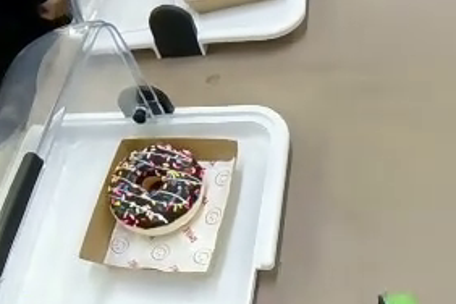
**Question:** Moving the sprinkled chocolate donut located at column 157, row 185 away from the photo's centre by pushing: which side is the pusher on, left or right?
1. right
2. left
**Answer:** 1

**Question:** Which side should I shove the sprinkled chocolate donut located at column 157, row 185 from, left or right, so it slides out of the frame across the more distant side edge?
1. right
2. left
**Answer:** 2

